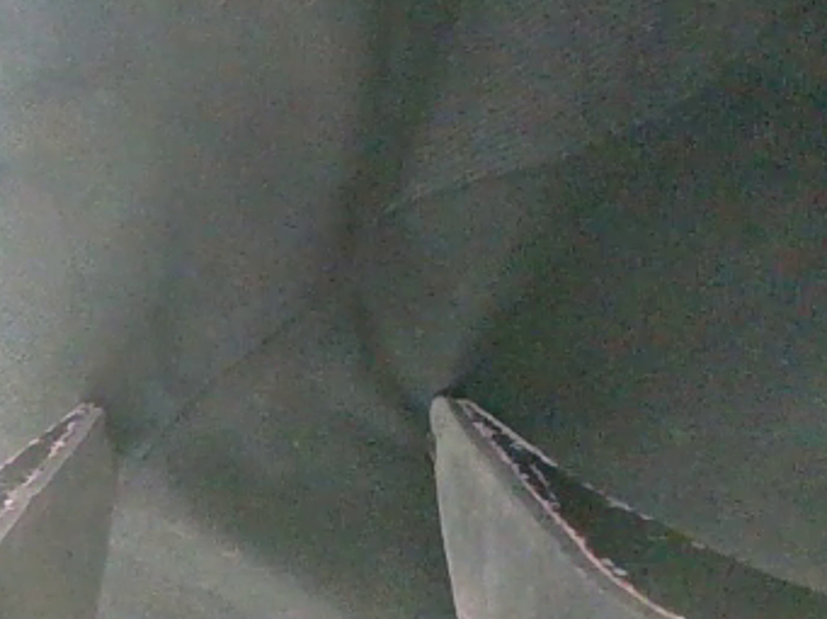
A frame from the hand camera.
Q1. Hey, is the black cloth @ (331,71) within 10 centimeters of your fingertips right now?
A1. Yes

